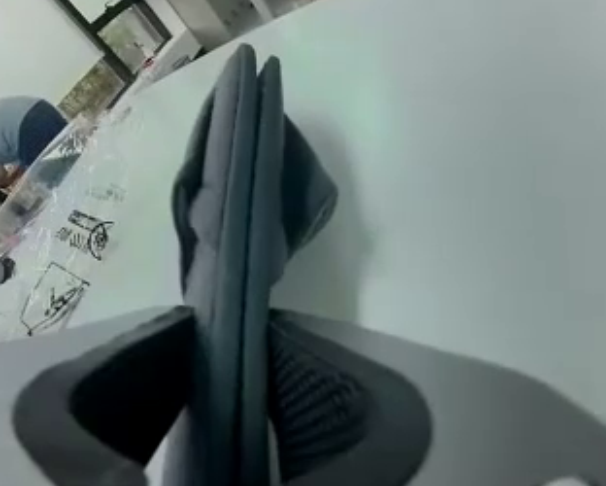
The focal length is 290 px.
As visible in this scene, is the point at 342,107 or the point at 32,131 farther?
the point at 32,131

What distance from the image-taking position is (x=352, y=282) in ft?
0.476

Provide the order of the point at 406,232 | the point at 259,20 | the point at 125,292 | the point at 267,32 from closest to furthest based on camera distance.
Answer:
the point at 406,232, the point at 125,292, the point at 267,32, the point at 259,20

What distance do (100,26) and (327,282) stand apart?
325.1cm

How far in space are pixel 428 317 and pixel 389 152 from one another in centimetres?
9.4

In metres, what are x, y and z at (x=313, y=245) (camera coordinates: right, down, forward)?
(0.006, 0.002, 0.165)

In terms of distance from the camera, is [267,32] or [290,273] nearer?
[290,273]

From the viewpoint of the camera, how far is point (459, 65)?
0.177 m

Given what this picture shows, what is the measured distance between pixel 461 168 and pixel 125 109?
0.587 m

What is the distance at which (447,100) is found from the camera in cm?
16.9

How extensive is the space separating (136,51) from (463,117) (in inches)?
132.66

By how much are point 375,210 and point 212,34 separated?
11.506 feet

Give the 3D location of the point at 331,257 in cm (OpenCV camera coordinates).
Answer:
(1.4, 0.8, 15.6)

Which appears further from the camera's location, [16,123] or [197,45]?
[197,45]

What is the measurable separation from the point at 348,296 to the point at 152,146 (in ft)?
0.992

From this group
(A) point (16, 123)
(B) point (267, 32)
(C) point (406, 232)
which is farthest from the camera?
(A) point (16, 123)

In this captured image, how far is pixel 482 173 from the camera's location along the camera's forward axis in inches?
5.54

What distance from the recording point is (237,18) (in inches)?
106.93

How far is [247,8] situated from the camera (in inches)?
113.97

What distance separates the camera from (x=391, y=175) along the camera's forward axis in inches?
6.39

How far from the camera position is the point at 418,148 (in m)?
0.163

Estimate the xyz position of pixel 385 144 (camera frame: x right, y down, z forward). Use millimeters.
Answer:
(52, -57, 174)

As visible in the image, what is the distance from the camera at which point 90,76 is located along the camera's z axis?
6.154 feet
